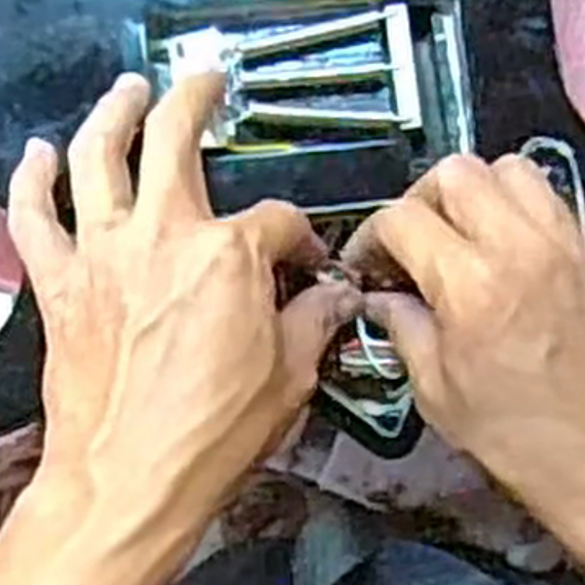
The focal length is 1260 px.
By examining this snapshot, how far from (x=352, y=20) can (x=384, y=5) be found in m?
0.014

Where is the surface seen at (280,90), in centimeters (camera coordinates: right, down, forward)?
(-0.5, -8.1, 50.2)

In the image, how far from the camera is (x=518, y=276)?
412 millimetres

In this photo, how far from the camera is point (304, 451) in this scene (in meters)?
0.568

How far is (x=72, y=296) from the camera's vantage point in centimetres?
43.0

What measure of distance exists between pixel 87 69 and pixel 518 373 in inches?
8.03

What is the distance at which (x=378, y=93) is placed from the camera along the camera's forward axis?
1.647 feet

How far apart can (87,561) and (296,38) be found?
0.224 meters

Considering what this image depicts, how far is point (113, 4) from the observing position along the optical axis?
0.486 metres

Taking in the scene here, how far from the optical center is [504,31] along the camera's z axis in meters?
0.491

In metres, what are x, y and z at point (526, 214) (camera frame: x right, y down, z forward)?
(0.083, -0.027, 0.442)

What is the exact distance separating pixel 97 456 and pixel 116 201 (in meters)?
0.089

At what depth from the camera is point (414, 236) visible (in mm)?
431

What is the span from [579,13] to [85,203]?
24.2 cm

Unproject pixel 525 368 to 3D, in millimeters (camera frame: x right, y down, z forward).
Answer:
(76, 25, 410)

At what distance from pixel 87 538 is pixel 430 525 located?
7.76 inches

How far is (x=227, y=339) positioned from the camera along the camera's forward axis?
409 mm

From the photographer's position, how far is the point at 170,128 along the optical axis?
43.8 cm
